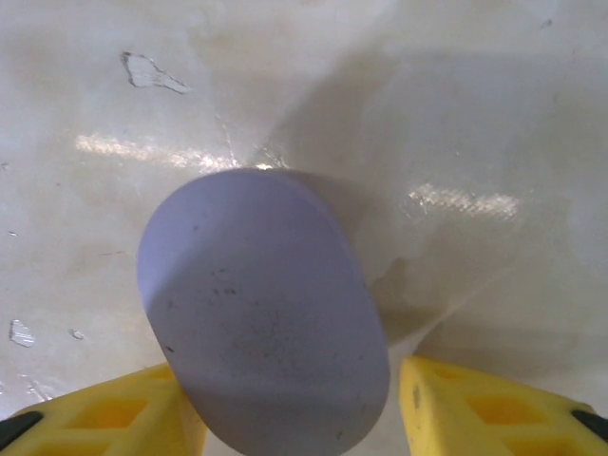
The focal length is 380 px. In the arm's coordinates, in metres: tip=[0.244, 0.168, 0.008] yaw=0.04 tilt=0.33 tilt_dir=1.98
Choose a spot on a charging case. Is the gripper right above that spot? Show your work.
Charging case: pixel (261, 313)
Going straight down, the gripper lands at: (306, 373)
Offset right in the image ~ -0.006 m
Offset up in the image ~ 0.024 m
Image right, in the arm's axes = (cos(yaw), sin(yaw)) = (cos(0.04), sin(0.04)) = (0.999, 0.040)
Image up, in the arm's axes = (-sin(yaw), cos(yaw)) = (-0.040, 0.999)
Move = offset right * image right + offset up * image up = -0.006 * (0.999, 0.040) + 0.024 * (-0.040, 0.999) = (-0.007, 0.024) m
Goal = tip + move = (0.244, 0.168) + (-0.007, 0.024) = (0.237, 0.192) m
Distance to move = sqrt((-0.007)**2 + 0.024**2) = 0.025 m
Lined up (within 0.02 m)? 0.025 >= 0.02, so no
